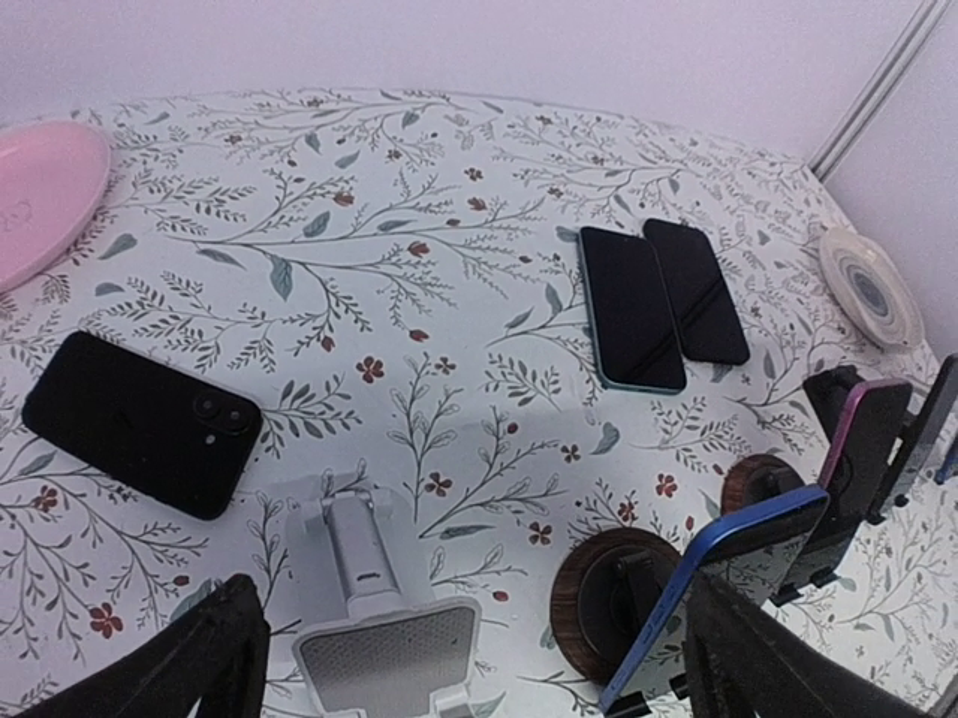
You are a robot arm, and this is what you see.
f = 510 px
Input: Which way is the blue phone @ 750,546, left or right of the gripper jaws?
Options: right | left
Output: right
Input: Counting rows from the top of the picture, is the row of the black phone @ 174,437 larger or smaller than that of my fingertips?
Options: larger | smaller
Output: smaller
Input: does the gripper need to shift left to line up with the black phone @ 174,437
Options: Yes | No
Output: Yes
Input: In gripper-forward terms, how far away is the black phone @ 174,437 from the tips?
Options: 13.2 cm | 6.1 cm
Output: 13.2 cm
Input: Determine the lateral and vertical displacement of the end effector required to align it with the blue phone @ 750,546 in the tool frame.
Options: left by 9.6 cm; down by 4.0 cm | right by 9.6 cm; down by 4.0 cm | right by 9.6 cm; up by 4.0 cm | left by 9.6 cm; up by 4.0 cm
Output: right by 9.6 cm; down by 4.0 cm
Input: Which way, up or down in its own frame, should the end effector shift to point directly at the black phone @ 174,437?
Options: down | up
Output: down
